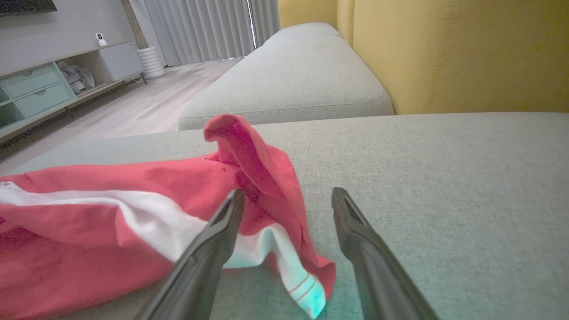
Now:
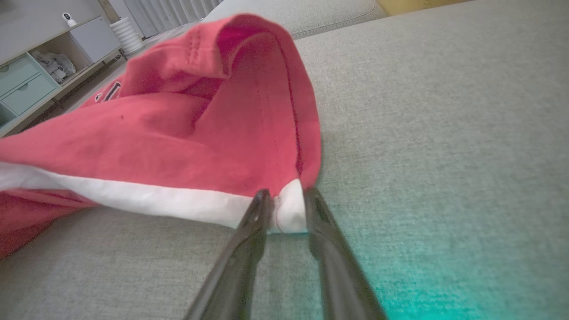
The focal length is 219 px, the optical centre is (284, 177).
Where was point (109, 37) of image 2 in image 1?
[134, 61]
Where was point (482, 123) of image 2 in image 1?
[469, 270]
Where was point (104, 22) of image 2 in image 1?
[133, 47]
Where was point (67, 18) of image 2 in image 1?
[99, 38]
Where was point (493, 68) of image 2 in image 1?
[482, 209]
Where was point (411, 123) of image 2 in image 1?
[411, 257]
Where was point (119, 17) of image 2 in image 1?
[147, 44]
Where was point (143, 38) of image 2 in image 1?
[165, 66]
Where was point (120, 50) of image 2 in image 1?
[141, 73]
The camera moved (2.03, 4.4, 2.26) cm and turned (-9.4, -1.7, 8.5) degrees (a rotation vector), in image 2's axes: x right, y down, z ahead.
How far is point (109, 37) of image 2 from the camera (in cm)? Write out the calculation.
Same point in image 1: (134, 61)
Lens distortion: too large to triangulate
Depth: about 236.5 cm
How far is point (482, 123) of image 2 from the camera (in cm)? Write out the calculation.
Same point in image 1: (469, 270)
Lens distortion: too large to triangulate
Depth: about 10.6 cm
